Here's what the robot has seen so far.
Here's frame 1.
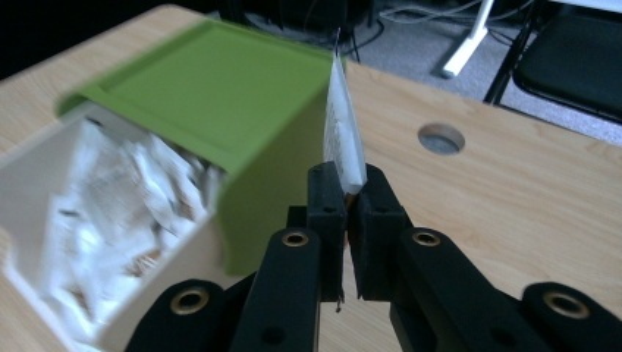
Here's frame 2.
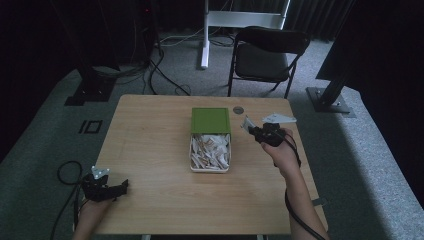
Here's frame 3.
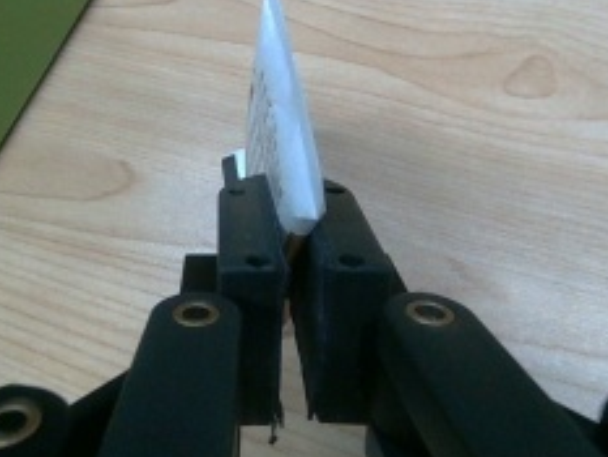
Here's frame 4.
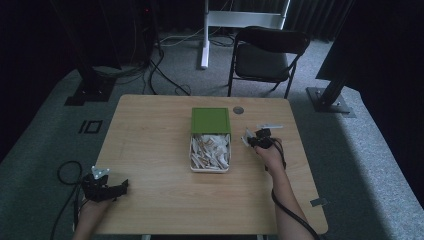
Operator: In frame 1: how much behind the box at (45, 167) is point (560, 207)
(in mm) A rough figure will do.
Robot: My estimate is 80 millimeters.
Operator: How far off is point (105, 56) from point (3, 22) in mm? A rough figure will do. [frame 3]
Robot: Roughly 32 millimeters.
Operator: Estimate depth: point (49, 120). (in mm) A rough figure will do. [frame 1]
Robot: I'd say 389 millimeters.
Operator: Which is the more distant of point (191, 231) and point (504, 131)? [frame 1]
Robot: My answer is point (504, 131).
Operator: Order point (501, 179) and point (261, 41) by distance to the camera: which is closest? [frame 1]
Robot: Point (261, 41), I think.
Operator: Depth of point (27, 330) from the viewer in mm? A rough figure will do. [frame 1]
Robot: Roughly 234 millimeters from the viewpoint.
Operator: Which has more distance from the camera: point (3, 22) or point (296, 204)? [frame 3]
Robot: The more distant is point (3, 22).
